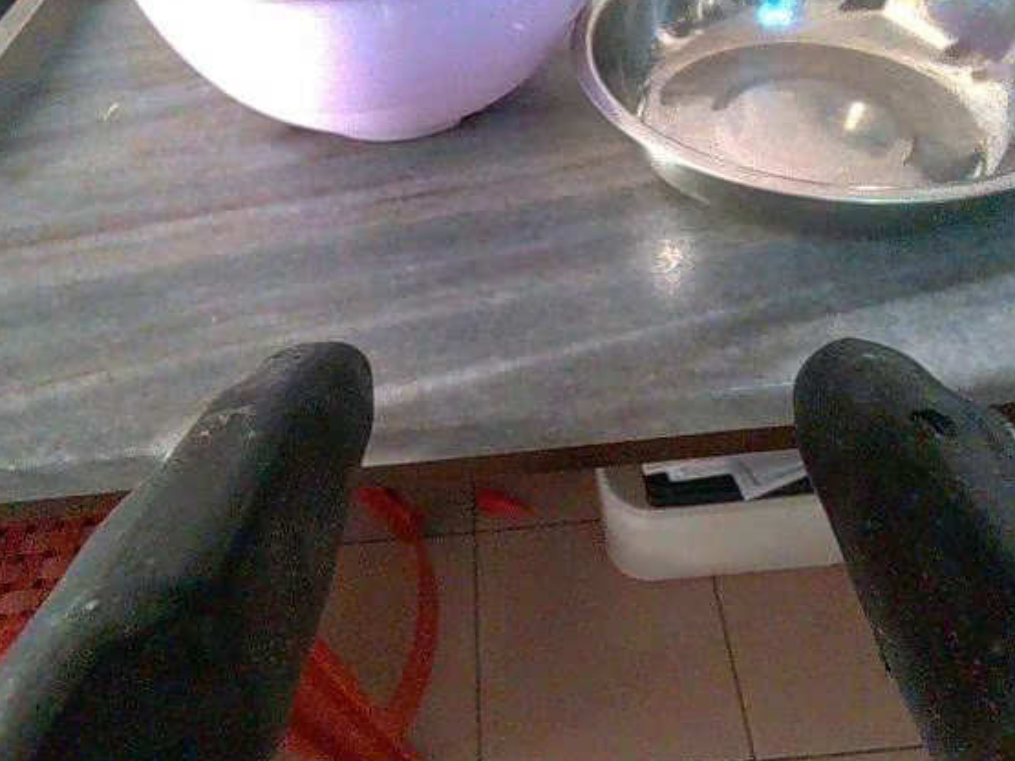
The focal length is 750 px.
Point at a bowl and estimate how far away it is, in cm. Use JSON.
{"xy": [357, 21], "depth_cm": 16.5}
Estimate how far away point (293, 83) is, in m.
0.183
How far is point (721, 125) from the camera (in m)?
0.222
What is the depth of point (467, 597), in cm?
85.8
